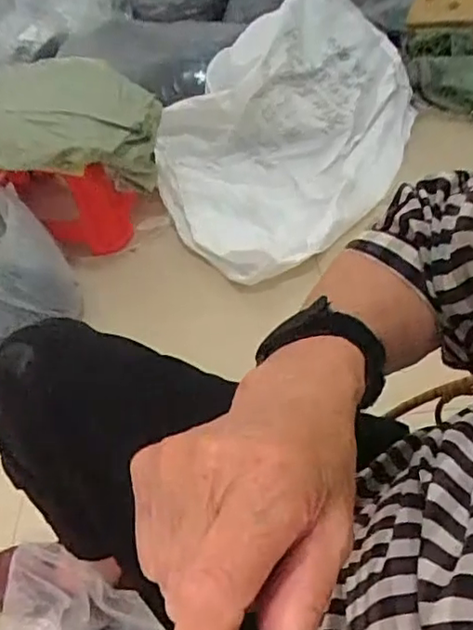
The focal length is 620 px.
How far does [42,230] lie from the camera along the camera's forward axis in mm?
1215

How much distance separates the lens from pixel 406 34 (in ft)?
5.019

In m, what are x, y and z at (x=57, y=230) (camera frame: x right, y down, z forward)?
(-0.390, -0.182, 1.378)

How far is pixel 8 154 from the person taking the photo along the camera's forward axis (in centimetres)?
115.8

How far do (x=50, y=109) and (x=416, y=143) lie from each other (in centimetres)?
85.6

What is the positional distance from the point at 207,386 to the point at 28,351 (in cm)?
15.0

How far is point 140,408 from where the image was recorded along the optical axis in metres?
0.539

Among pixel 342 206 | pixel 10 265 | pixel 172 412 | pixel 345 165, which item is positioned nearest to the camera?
pixel 172 412

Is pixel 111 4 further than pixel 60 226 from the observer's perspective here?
Yes

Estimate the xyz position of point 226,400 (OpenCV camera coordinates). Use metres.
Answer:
(-0.009, 0.075, 0.546)

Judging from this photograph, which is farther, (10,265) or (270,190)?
(270,190)

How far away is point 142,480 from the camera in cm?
22.8

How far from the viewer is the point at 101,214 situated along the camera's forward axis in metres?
1.354

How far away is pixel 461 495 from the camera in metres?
0.277

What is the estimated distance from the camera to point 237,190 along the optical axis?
4.559 ft

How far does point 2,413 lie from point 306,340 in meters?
0.319

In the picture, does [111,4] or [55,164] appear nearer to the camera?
[55,164]

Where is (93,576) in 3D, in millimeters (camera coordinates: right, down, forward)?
(-161, 295, 695)

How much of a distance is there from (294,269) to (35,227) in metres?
0.501

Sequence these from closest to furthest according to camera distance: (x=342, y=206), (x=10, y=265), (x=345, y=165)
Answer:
(x=10, y=265) → (x=342, y=206) → (x=345, y=165)

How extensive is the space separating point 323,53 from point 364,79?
0.406ft

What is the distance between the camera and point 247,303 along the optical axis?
1460 mm

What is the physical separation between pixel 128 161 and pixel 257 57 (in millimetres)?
419
